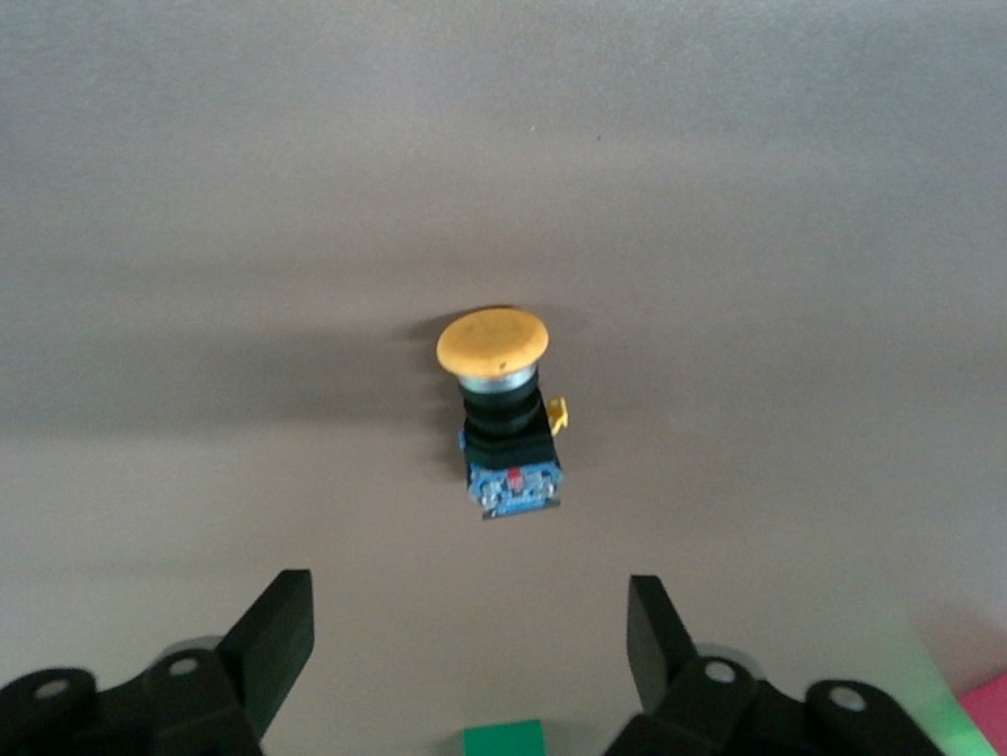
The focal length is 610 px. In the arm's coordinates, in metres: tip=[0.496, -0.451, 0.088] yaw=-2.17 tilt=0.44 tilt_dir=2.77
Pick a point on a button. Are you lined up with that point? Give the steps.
Button: at (505, 413)
Spot straight below the gripper: (457, 444)
Gap right in the image ≈ 0.019 m
Gap up in the image ≈ 0.019 m
Image right, in the arm's axes = (cos(yaw), sin(yaw)) = (cos(-2.17), sin(-2.17)) = (-0.564, -0.826)
Image up, in the arm's axes = (-sin(yaw), cos(yaw)) = (0.826, -0.564)
Move = gap right · image right + gap up · image up = 0.019 · (-0.564, -0.826) + 0.019 · (0.826, -0.564) = (0.005, -0.026) m
Target = tip + move = (0.496, -0.451) + (0.005, -0.026) = (0.501, -0.477) m
Length of the move = √(0.005² + (-0.026)²) = 0.026 m
Lined up (within 0.02 m)? 0.026 ≥ 0.02, so no
